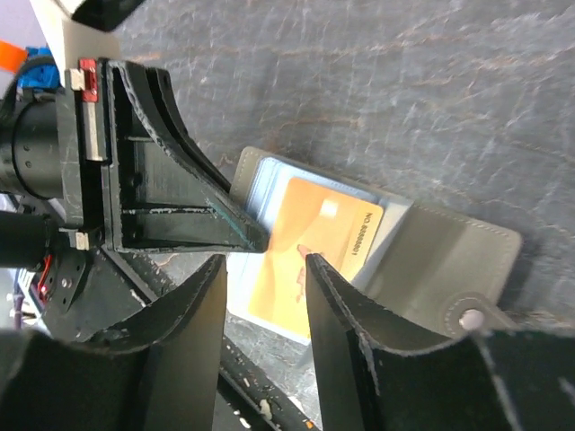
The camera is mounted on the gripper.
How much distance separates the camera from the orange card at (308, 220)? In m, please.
About 0.219 m from the camera.
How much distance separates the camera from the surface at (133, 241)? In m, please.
About 0.210 m from the camera.
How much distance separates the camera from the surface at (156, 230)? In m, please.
About 0.212 m from the camera.
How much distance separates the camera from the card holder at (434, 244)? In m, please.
About 0.200 m from the camera.
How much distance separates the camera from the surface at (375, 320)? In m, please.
About 0.084 m from the camera.
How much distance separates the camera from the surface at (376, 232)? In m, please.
About 0.211 m from the camera.
